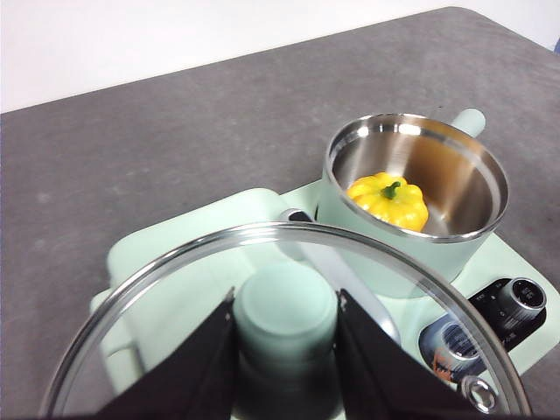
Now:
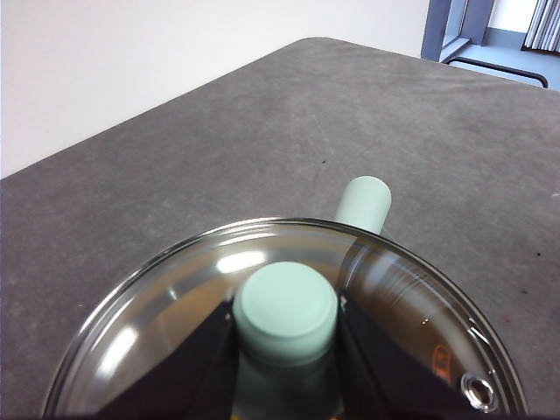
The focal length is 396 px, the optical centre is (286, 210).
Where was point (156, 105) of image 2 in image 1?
[324, 34]
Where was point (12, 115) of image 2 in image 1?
[241, 18]
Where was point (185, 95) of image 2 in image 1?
[345, 32]
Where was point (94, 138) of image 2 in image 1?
[280, 48]
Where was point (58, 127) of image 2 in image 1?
[262, 34]
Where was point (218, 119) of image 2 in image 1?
[368, 56]
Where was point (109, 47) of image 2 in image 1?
out of view
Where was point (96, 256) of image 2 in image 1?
[282, 123]
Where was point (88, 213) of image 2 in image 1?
[276, 96]
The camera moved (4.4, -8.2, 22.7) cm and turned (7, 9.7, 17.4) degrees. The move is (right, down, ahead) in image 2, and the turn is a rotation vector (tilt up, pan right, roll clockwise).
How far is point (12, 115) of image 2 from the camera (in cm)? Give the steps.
Match in image 1: (241, 18)
Lens distortion: small
Corrected for the turn = (241, 18) rotated by (-7, -9.7, -17.4) degrees = (127, 99)
Parallax in x = 127 - 12 = 115 px
Pixels from centre = 127 - 286 = -159 px
Depth = (focal length × move right - pixels from centre × move ahead) / parallax = (396 × 4.4 - (-159) × 22.7) / 115 = (1742.4 - (-3609.3)) / 115 = 5351.7 / 115 = 46.5 cm
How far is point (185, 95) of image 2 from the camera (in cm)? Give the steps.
Match in image 1: (345, 32)
Lens distortion: small
Corrected for the turn = (345, 32) rotated by (-7, -9.7, -17.4) degrees = (231, 88)
Parallax in x = 231 - 185 = 46 px
Pixels from centre = 231 - 286 = -55 px
Depth = (focal length × move right - pixels from centre × move ahead) / parallax = (396 × 4.4 - (-55) × 22.7) / 46 = (1742.4 - (-1248.5)) / 46 = 2990.9 / 46 = 65.0 cm
